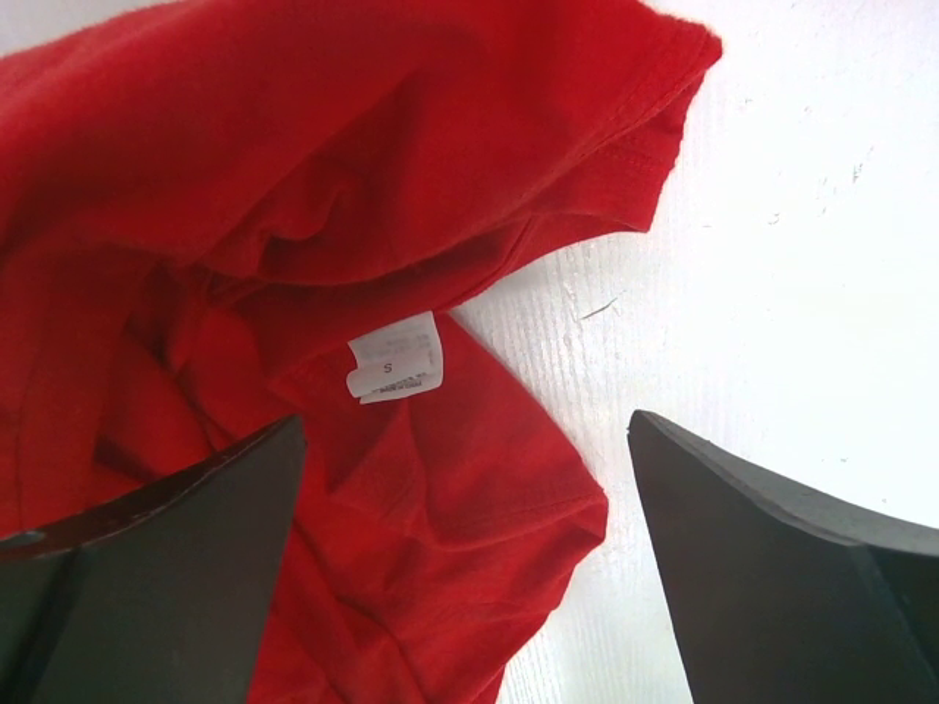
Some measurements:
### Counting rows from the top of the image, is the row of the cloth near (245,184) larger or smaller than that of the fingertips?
The row number is smaller for the cloth near (245,184).

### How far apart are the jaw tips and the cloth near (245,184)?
About 7.8 cm straight-line.

